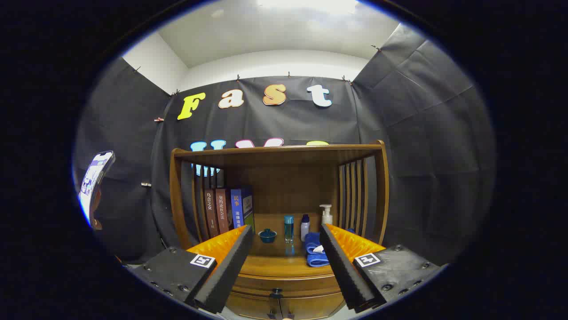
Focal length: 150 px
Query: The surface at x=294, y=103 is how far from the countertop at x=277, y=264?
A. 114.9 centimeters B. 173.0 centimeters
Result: A
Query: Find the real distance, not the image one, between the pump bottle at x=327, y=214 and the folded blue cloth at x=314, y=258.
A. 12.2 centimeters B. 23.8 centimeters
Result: B
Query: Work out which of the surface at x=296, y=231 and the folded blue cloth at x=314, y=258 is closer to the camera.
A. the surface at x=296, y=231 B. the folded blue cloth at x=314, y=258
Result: B
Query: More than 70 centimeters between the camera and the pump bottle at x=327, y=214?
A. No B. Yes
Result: A
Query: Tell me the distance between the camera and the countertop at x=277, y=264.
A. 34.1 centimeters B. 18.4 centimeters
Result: A
